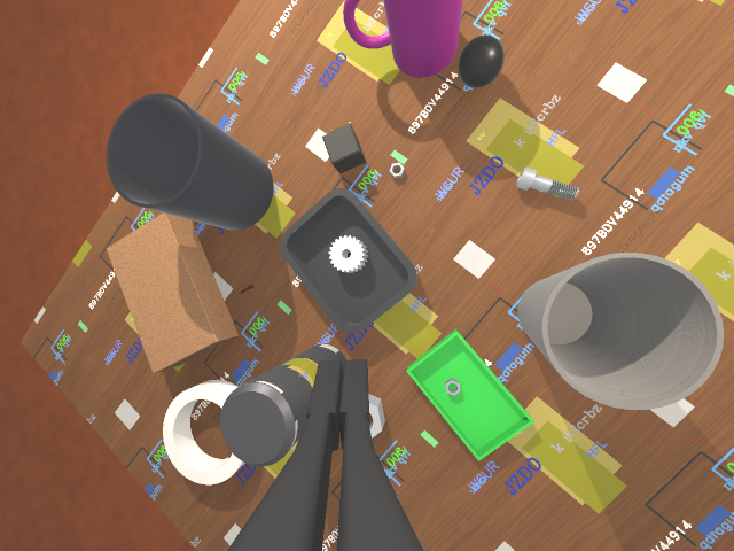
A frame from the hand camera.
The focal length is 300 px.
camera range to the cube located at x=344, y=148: 29.2cm
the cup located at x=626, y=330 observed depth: 22.8cm
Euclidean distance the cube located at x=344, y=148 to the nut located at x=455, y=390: 25.3cm
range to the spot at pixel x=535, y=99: 28.5cm
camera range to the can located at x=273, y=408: 18.9cm
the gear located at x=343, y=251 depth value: 30.1cm
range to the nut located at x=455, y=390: 28.7cm
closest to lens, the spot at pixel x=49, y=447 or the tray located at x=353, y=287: the tray located at x=353, y=287
